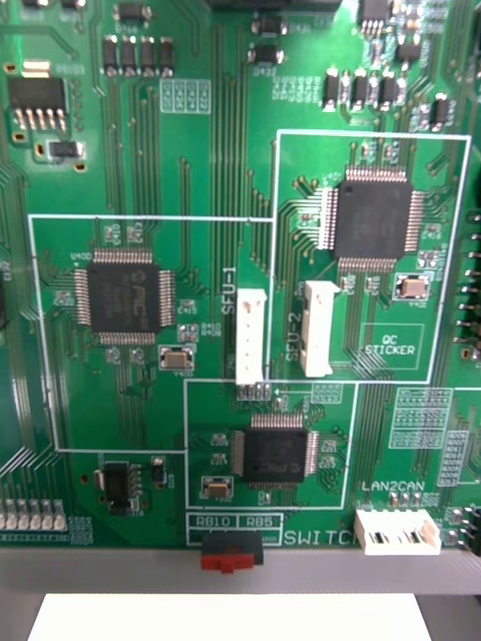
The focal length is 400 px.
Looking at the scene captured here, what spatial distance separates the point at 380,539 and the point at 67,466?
0.052 metres

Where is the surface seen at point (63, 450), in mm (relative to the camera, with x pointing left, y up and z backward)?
(27, -20, -62)

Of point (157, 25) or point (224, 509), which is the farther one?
point (224, 509)

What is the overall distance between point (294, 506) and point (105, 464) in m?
0.032

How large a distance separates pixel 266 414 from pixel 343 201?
33mm

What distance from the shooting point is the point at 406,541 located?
0.208 feet

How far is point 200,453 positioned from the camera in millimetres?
62

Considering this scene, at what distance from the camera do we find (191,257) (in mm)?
53

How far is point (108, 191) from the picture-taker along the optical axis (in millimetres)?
50

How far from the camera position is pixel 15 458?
6.2 cm

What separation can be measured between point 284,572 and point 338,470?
0.023 metres

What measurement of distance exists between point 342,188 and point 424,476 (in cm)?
4.8

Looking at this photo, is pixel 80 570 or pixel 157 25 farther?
pixel 80 570

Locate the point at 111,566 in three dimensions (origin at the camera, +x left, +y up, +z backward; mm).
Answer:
(22, -43, -69)

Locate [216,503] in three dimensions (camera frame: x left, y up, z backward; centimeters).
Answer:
(0.3, -3.0, -6.5)

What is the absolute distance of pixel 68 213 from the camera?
51 mm

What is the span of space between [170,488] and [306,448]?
0.023 m

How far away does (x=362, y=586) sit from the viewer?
0.233 feet

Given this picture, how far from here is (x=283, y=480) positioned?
6.3cm

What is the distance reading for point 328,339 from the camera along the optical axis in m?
0.055
